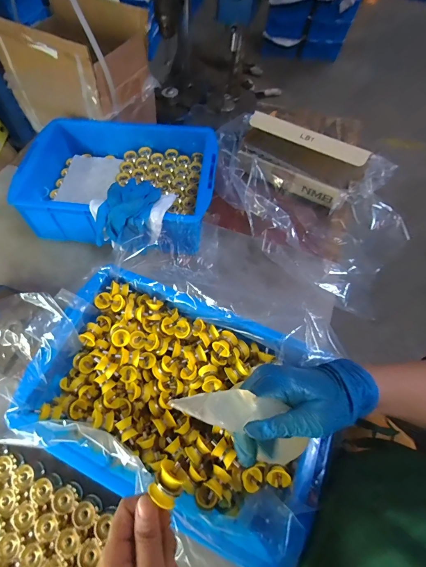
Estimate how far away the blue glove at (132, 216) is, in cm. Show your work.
Endpoints: (132, 178), (132, 242)
Actual span ≈ 11.0 cm
Span in pixels = 242 − 178 = 64 px
Focal length ≈ 290 px
Distance = focal length × actual span ÷ span in pixels = 290 × 11.0 ÷ 64 = 49.8 cm
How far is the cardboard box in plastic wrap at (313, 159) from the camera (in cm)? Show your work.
Endpoints: (245, 136), (359, 178)
Actual span ≈ 24.3 cm
Span in pixels = √((359 − 245)² + (178 − 136)²) = 121 px
Distance = focal length × actual span ÷ span in pixels = 290 × 24.3 ÷ 121 = 58.2 cm
